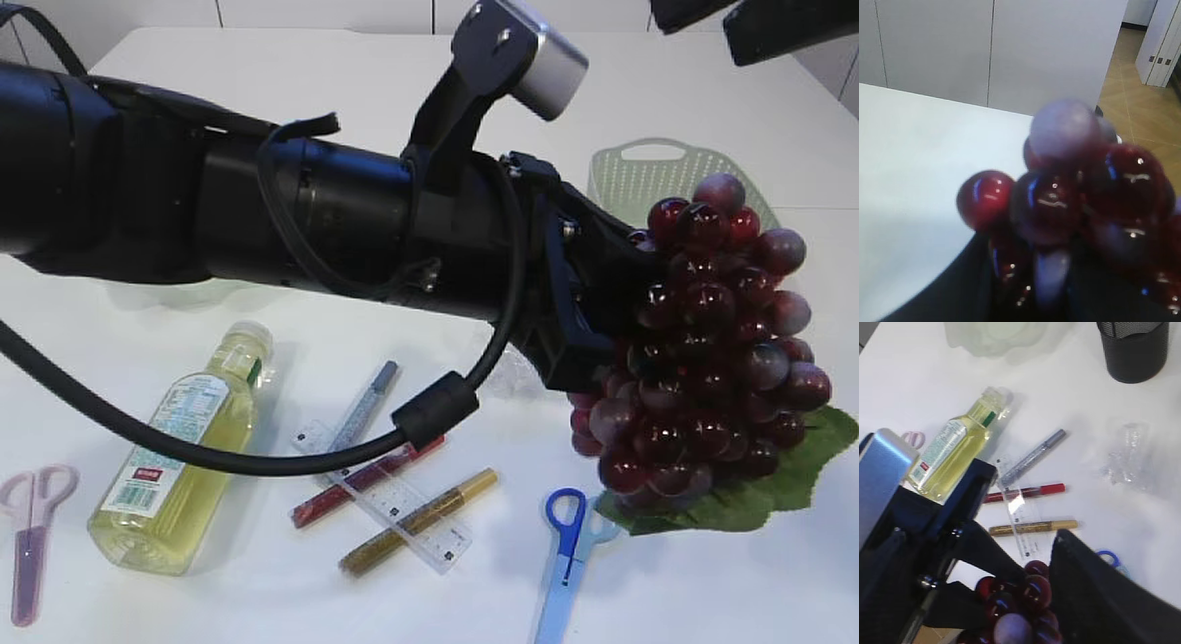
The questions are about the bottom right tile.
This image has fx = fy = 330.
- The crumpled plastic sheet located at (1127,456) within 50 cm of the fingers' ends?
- yes
